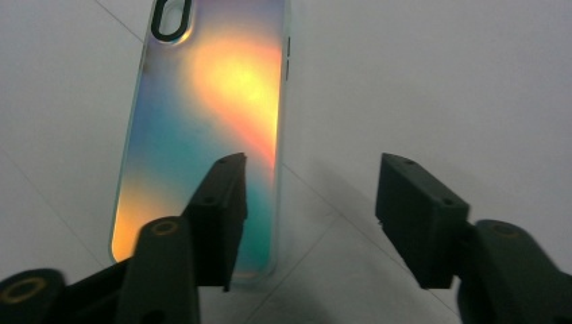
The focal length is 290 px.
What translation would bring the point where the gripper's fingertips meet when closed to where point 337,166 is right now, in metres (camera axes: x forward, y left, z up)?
(0.026, -0.016, 0.004)

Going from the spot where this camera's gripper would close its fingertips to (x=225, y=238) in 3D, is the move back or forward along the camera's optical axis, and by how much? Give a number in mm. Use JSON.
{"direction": "back", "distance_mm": 40}

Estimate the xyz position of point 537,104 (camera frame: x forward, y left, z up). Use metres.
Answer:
(0.137, -0.119, 0.027)

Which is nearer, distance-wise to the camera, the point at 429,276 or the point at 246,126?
the point at 429,276

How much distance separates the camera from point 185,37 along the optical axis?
6.27 inches

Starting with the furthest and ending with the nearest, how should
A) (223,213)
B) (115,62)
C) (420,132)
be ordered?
(115,62) > (420,132) > (223,213)

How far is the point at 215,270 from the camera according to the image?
0.239 ft

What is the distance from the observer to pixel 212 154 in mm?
144

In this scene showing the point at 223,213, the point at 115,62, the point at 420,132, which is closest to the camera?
the point at 223,213

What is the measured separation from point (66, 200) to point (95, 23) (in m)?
0.101

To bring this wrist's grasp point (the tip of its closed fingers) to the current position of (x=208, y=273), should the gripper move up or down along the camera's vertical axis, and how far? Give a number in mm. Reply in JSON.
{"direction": "down", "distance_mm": 21}

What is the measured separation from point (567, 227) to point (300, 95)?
0.428ft

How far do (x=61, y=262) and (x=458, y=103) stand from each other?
0.204 meters

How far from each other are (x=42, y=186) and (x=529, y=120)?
0.784ft

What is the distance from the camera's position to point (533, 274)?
2.16 inches

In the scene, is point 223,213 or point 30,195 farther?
point 30,195

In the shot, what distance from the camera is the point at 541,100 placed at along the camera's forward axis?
0.137 metres

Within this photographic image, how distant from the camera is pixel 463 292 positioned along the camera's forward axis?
0.227ft

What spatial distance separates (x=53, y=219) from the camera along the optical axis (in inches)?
5.63

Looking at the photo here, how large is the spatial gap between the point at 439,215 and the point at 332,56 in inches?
4.20

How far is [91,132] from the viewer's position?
0.152 m

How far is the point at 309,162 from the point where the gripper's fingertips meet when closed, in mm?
28

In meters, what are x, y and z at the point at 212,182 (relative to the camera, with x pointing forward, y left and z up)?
(0.080, 0.020, -0.006)

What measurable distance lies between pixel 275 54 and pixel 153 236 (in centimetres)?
11.7

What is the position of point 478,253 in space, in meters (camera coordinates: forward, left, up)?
(0.063, -0.042, -0.020)

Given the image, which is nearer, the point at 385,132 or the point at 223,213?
the point at 223,213

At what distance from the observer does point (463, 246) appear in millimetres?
69
